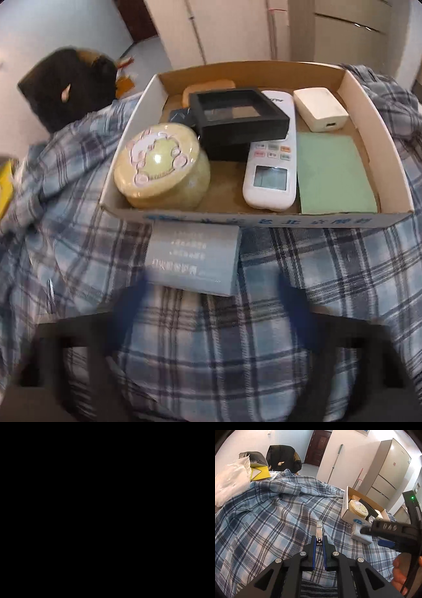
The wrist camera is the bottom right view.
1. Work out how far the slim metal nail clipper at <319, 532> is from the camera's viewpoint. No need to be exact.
0.13 meters
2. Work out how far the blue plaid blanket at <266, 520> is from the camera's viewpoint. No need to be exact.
0.15 meters
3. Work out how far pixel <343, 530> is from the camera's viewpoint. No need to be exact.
0.20 meters
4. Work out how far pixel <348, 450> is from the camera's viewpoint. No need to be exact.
1.09 meters
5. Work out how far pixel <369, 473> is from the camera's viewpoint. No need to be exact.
1.19 meters
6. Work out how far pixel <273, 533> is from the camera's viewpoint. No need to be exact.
0.14 meters
